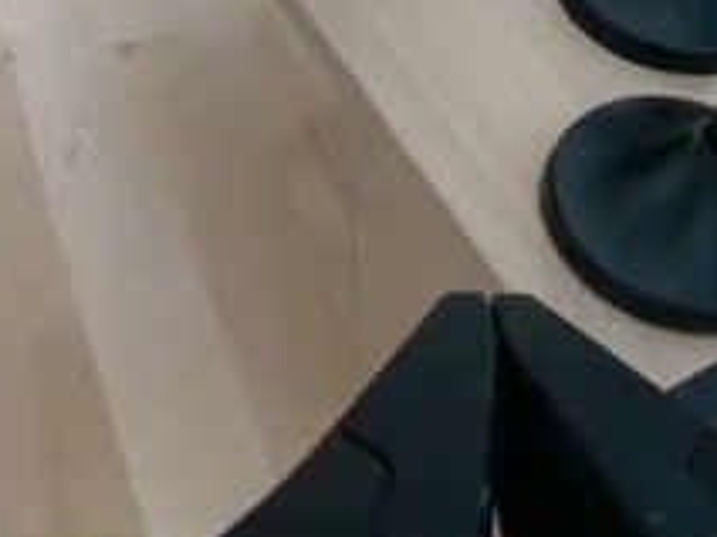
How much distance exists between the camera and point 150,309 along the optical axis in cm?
41.1

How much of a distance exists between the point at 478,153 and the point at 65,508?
0.188 meters

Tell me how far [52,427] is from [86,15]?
20.4 cm

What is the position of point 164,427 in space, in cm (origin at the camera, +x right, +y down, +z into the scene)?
(-6.7, 5.3, 38.6)

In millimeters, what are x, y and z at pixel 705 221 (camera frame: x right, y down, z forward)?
(80, -11, 250)

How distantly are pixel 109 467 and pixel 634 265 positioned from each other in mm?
204

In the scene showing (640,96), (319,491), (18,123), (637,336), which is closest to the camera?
(319,491)

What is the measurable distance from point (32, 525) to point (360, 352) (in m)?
0.126

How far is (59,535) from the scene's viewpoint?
36.2cm

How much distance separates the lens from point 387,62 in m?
0.292

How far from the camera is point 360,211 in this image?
446 mm

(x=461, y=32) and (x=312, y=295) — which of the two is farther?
(x=312, y=295)

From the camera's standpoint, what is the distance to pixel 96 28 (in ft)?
1.604

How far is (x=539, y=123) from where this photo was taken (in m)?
0.284

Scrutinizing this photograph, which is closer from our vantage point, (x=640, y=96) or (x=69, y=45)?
(x=640, y=96)

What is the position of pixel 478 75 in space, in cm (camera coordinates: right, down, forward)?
(3.2, -5.2, 29.1)

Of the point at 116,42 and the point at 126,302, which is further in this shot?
the point at 116,42

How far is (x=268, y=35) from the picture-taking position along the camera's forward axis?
498 mm

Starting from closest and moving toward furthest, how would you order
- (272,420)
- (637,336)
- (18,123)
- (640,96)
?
1. (637,336)
2. (640,96)
3. (272,420)
4. (18,123)

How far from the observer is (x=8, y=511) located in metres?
0.365

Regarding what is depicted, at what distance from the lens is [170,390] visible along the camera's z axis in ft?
1.291

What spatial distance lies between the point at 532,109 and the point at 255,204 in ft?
0.588

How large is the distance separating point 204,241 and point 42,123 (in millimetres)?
91
